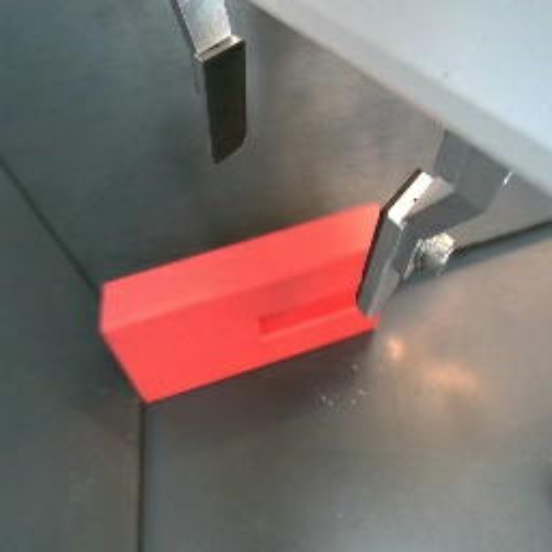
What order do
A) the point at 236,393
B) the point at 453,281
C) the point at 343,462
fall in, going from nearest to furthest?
the point at 343,462 → the point at 236,393 → the point at 453,281

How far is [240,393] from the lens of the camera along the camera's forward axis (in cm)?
20.7

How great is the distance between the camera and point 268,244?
0.179 metres

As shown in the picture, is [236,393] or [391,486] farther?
[236,393]

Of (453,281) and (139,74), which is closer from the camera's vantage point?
(139,74)

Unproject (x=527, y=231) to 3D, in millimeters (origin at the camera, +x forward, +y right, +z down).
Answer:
(254, 196, -27)

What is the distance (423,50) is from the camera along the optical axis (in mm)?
64

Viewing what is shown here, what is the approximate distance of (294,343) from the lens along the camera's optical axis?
8.13 inches

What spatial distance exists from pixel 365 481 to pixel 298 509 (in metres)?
0.037

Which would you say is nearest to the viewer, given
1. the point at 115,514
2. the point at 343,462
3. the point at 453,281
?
the point at 115,514

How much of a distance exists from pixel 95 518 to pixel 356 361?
6.05 inches

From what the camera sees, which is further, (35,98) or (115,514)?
(35,98)

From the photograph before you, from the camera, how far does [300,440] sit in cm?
19.1

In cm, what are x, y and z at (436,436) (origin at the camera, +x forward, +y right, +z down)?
(18.6, 9.3, 6.6)

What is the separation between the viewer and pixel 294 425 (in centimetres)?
19.5

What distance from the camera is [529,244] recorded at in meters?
0.249

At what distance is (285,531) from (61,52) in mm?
241

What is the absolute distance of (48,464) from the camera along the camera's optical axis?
15.0 cm

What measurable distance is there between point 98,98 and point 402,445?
236 millimetres

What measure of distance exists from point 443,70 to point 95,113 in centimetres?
20.5

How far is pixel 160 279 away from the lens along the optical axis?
0.172 m

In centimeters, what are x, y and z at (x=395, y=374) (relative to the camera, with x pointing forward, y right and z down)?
(20.6, 7.7, 4.4)

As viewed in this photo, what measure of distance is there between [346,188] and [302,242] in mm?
67
